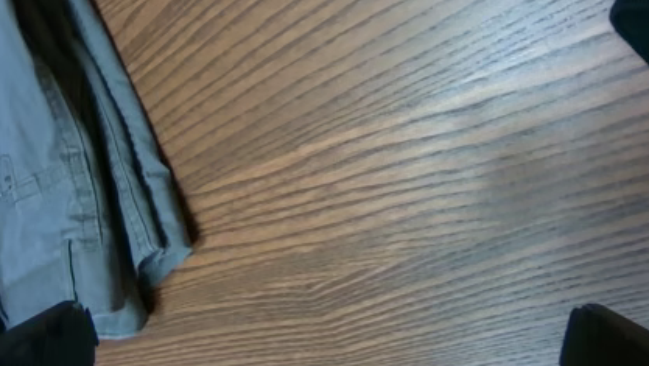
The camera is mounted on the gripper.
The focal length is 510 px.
Relative to the camera, pixel [582, 22] sits at a depth of 20.1 cm.
For pixel [137, 200] versus pixel [531, 344], the deeper object is pixel [137, 200].
The distance between the lens and pixel [266, 284] is 30.4 cm.
Pixel [165, 337] sits 35.3 cm from the camera.
From the lens, pixel [226, 41] is about 28.2 cm away.
